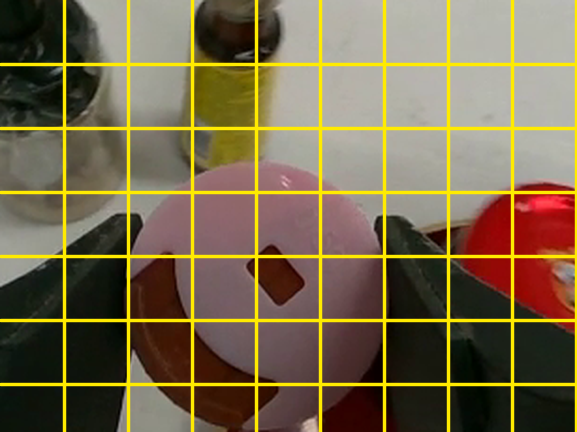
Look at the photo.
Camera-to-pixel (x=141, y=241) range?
about 5.1 inches

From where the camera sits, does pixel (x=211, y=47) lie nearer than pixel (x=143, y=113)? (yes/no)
yes

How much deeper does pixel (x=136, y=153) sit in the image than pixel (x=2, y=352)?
about 11.5 inches

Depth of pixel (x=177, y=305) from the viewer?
about 4.9 inches

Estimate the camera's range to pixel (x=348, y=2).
about 17.0 inches

